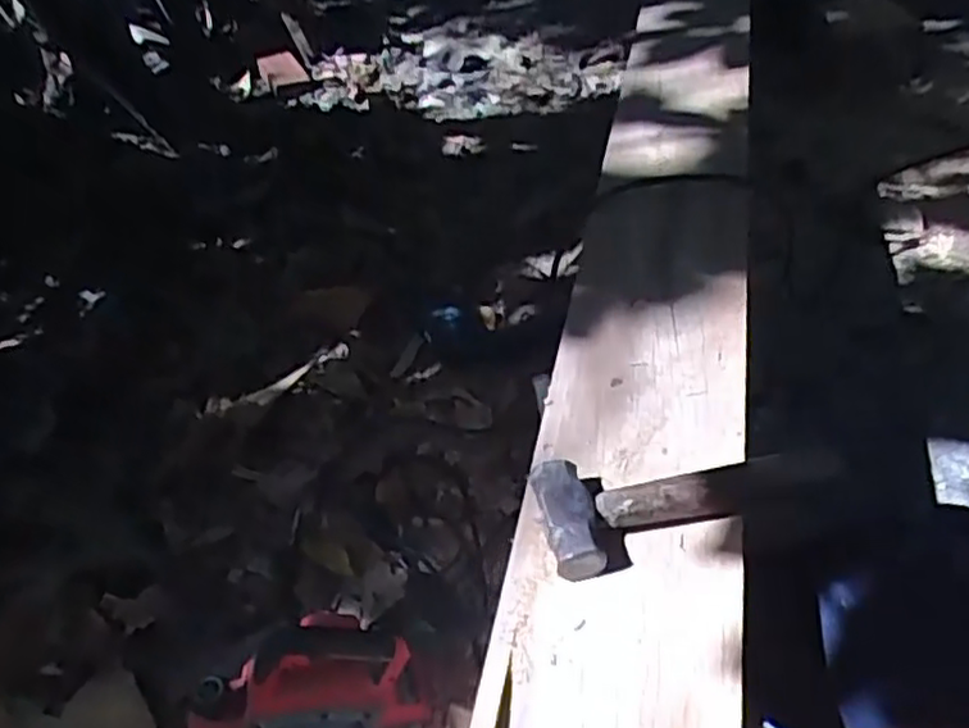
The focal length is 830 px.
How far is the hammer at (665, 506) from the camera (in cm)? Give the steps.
Edge pixels: (551, 552), (838, 457)
Physical size across the line of sight ~ 23.7 cm
Apparent size = sqrt((838 - 551)**2 + (552 - 457)**2) = 302 px
Depth = focal length * physical size / apparent size = 830 * 23.7 / 302 = 65.1 cm
